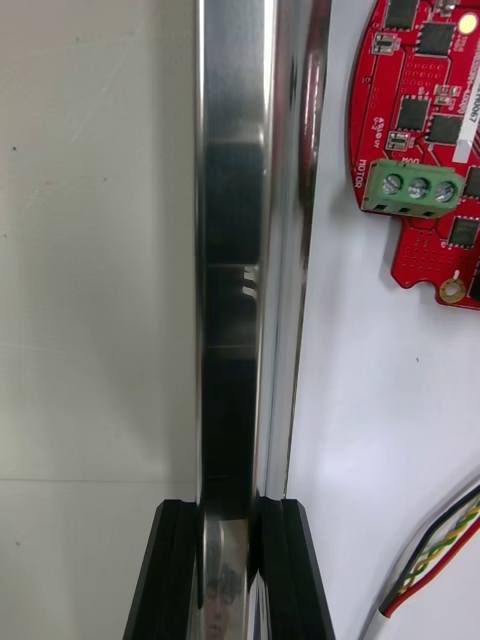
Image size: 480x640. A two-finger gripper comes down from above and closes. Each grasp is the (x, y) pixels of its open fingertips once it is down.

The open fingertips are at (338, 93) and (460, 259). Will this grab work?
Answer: Yes

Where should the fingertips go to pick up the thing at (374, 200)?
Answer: [[380, 263], [412, 101]]

